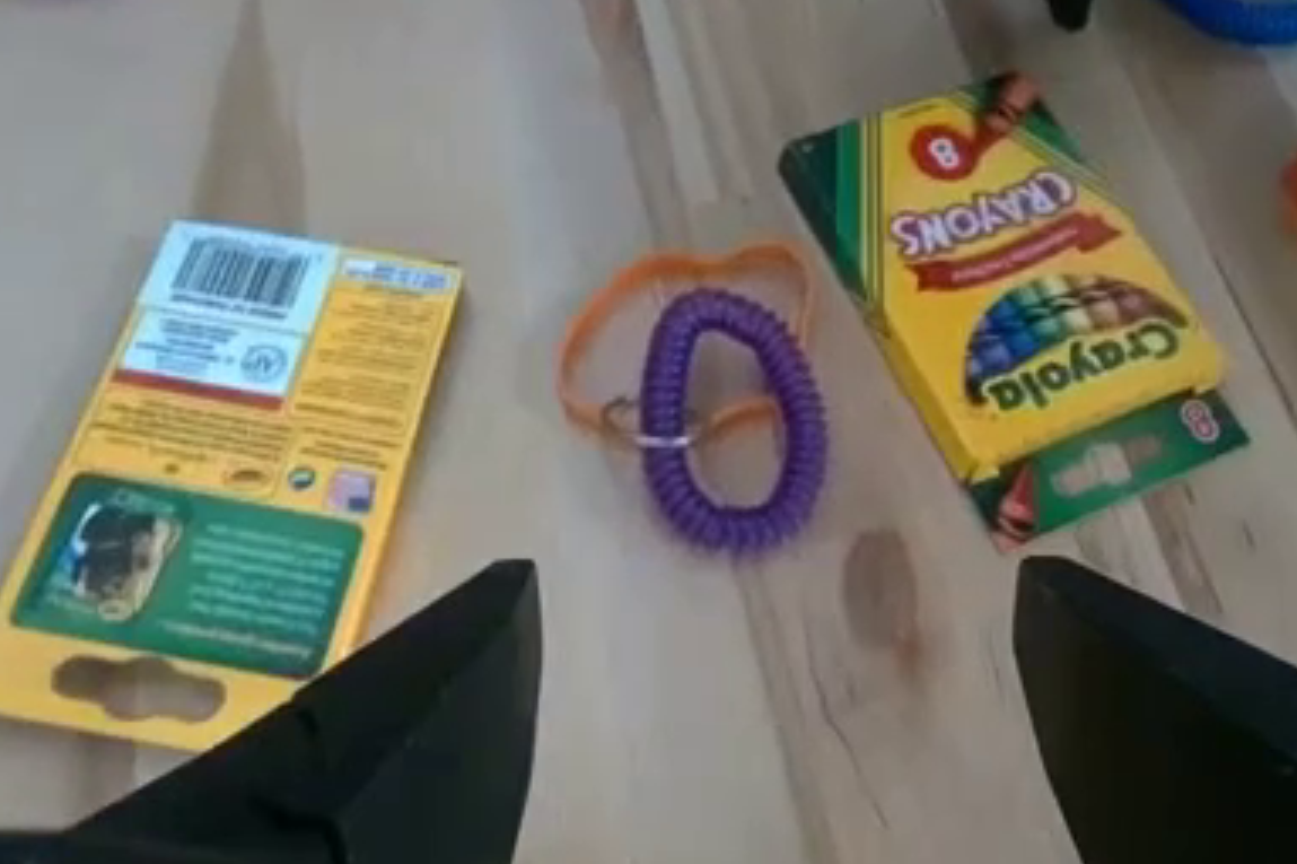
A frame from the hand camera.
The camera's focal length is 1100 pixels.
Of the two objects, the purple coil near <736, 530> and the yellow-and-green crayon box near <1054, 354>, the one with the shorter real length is the purple coil.
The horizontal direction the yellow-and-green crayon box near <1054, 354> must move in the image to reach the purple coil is left.
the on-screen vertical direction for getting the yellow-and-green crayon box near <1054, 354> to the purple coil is down
